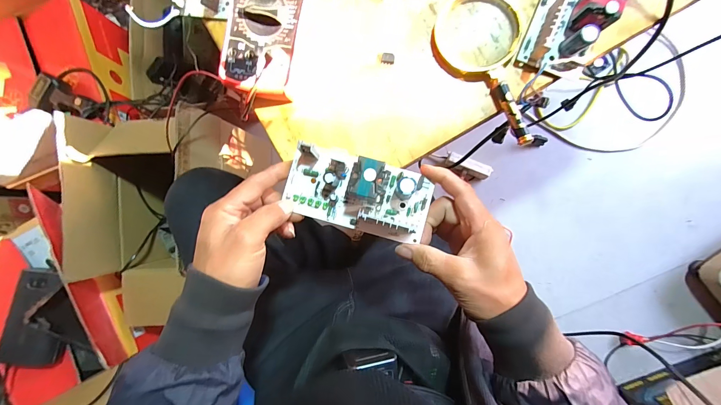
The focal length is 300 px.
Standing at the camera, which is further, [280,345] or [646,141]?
[646,141]

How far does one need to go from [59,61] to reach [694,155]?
1.562 meters

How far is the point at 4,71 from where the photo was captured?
70.9 centimetres

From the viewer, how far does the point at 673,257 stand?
78.5 cm

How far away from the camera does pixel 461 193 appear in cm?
29.0

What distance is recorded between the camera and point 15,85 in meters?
0.708

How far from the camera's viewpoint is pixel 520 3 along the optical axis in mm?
327

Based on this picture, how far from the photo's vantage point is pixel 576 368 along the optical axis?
10.28 inches

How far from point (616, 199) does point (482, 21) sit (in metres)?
0.756

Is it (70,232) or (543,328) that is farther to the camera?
(70,232)

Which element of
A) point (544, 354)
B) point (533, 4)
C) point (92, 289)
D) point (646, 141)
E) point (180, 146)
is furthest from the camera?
point (646, 141)

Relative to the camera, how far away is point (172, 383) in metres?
0.231

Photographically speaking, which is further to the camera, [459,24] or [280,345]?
[280,345]

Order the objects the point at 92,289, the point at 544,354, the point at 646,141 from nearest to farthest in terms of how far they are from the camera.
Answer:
1. the point at 544,354
2. the point at 92,289
3. the point at 646,141

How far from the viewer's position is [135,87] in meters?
0.761

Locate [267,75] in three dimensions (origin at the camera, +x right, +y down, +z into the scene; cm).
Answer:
(-9.1, -12.4, 29.8)

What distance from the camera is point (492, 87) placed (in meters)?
0.325

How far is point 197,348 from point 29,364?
0.724 meters

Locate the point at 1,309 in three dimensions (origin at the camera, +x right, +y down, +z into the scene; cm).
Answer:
(-80.4, 24.1, 68.4)

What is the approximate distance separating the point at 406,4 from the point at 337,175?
20.8 cm

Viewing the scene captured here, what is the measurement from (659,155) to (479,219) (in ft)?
2.823

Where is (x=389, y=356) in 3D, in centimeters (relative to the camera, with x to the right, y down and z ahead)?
(3.1, 16.3, 32.2)

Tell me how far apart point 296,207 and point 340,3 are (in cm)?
23.6
